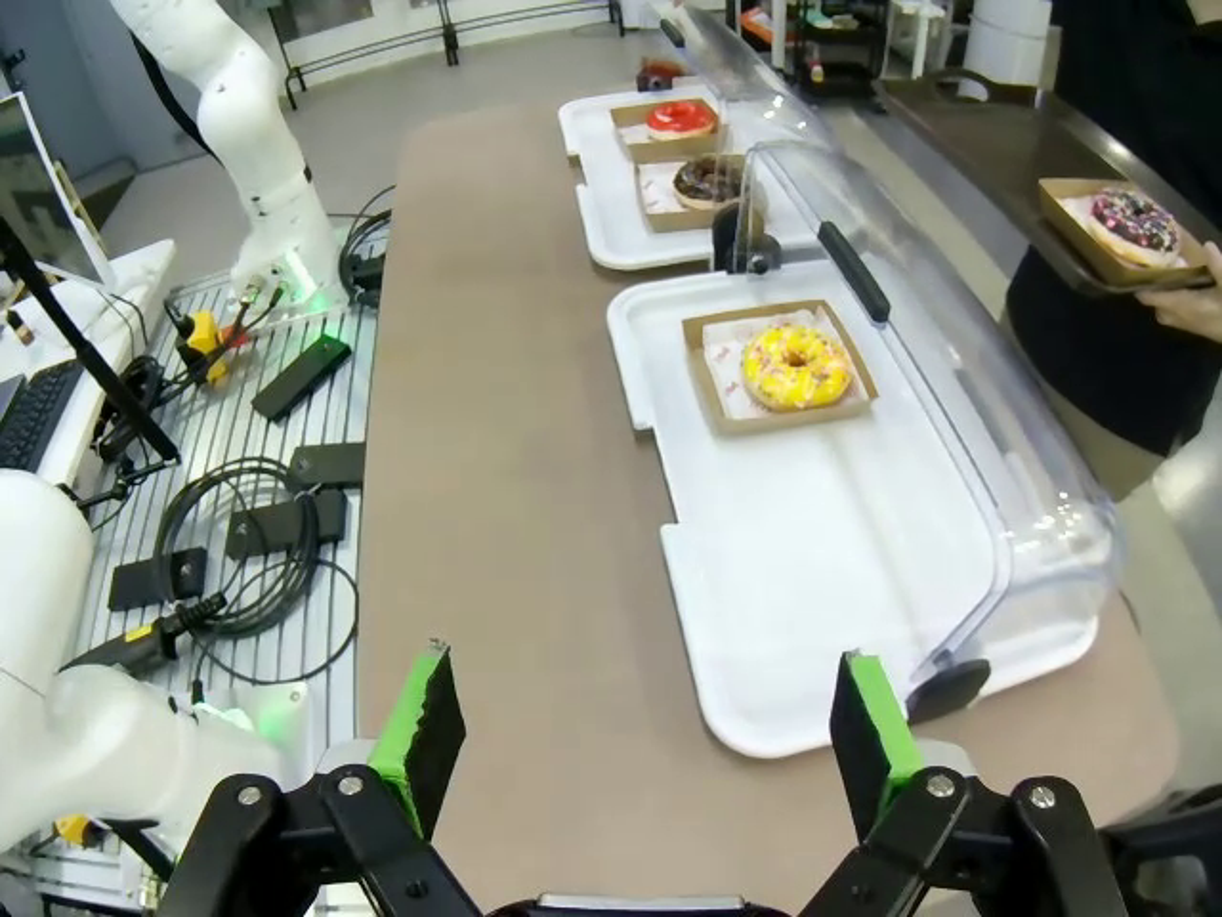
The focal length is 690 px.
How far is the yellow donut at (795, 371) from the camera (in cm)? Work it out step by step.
Real size ≈ 9.3 cm
Edges: (743, 367), (850, 367)
Size in the image = 850 - 743 = 107 px
Depth = focal length * real size / size in the image = 690 * 9.3 / 107 = 60.0 cm
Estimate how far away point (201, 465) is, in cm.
82.0
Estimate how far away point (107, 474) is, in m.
0.824
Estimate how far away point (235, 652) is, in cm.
65.6
